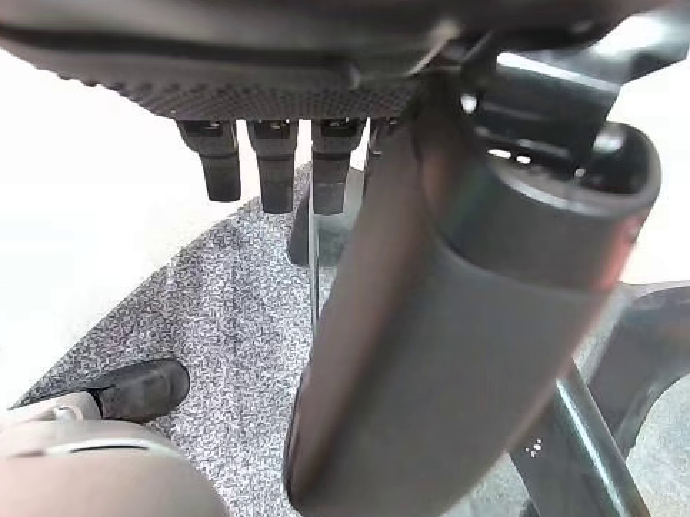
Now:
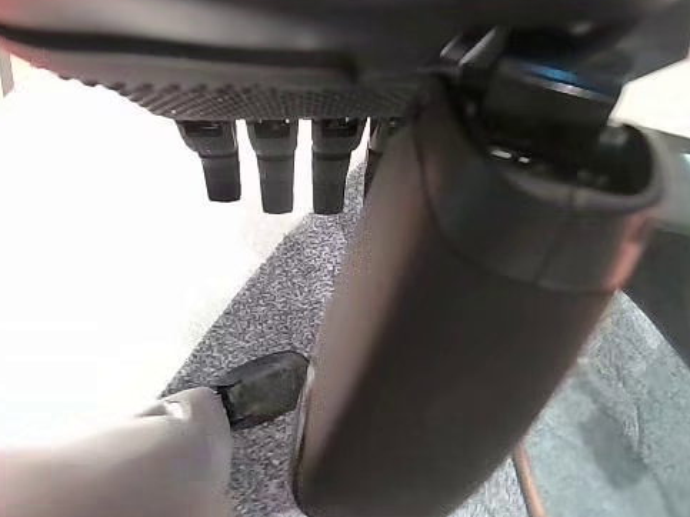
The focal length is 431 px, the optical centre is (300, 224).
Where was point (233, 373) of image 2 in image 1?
[107, 377]
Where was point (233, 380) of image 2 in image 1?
[106, 384]
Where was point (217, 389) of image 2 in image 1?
[89, 391]
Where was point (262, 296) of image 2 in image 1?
[150, 303]
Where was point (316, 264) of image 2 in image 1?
[208, 279]
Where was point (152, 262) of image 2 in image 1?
[39, 257]
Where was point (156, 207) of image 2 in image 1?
[52, 204]
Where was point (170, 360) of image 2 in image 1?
[43, 359]
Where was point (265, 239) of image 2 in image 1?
[161, 249]
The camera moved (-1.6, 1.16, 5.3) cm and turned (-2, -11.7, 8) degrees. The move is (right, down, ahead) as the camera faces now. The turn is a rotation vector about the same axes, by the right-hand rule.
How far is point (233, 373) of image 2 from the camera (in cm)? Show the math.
Same point in image 1: (107, 377)
Lens distortion: small
Corrected for the turn = (107, 377) rotated by (2, 11.7, -8) degrees = (226, 369)
Disparity in x = 226 - 233 = -7 px, too small to triangulate
Depth ~ 52.5 cm
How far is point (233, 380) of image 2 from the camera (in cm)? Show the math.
Same point in image 1: (106, 384)
Lens distortion: small
Corrected for the turn = (106, 384) rotated by (2, 11.7, -8) degrees = (226, 376)
Disparity in x = 226 - 233 = -7 px, too small to triangulate
Depth ~ 51.4 cm
